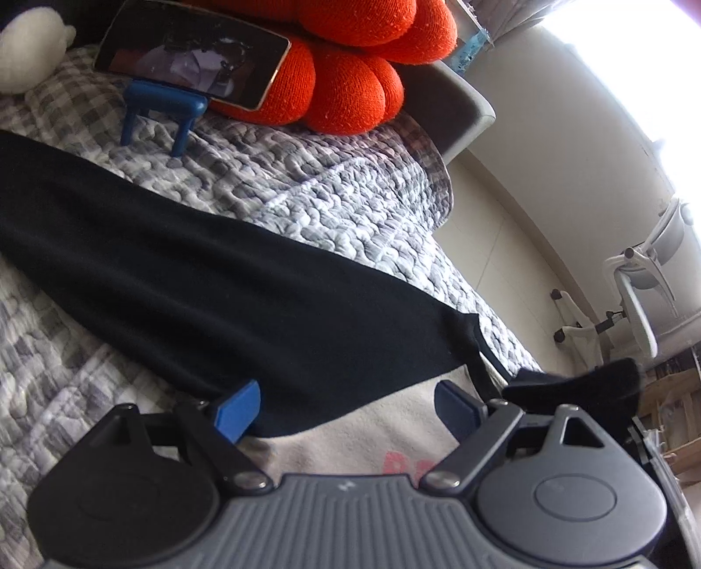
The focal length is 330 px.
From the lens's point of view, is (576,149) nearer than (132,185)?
No

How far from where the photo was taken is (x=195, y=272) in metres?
0.19

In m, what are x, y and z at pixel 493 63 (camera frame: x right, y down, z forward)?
(0.877, -1.446, 1.382)

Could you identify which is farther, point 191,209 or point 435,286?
point 435,286

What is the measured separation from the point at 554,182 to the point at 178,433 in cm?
218.6

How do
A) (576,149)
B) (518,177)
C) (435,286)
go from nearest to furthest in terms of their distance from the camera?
(435,286), (576,149), (518,177)

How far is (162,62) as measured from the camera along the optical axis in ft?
0.60

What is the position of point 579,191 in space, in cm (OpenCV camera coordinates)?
(144.0, -71.6, 154.4)

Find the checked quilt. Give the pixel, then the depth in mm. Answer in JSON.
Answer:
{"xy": [333, 197], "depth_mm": 311}

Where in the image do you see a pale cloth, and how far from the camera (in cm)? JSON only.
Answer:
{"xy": [386, 420], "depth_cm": 20.7}

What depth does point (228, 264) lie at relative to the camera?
202 millimetres

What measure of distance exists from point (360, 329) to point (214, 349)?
102 mm

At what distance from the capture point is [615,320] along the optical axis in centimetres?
131.9

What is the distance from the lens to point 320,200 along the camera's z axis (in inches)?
11.43

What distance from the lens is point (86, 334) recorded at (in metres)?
0.15

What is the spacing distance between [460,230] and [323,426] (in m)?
1.36

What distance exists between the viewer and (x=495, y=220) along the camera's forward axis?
1.66m

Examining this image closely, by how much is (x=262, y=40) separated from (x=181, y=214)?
0.560 feet

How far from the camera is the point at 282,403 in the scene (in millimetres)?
173
